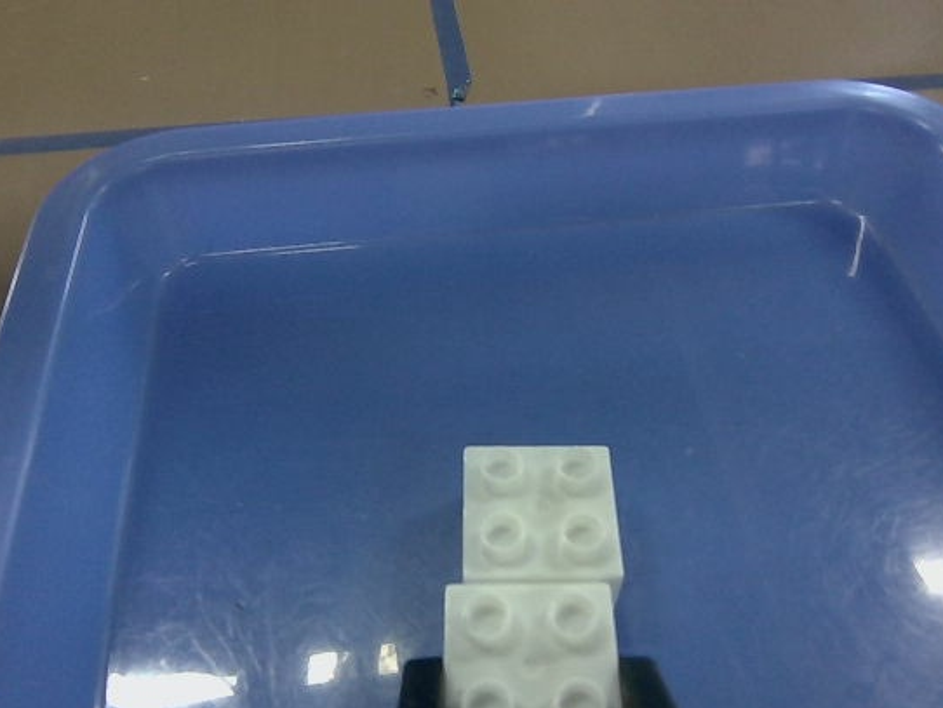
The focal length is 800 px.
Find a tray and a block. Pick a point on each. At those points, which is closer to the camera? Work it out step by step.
Tray: at (754, 287), depth ≈ 23.5 cm
Block: at (529, 647), depth ≈ 14.4 cm
Compare the depths: 14.4 < 23.5
Answer: block
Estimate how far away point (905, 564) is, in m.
0.180
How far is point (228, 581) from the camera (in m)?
0.180
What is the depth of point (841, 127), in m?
0.243
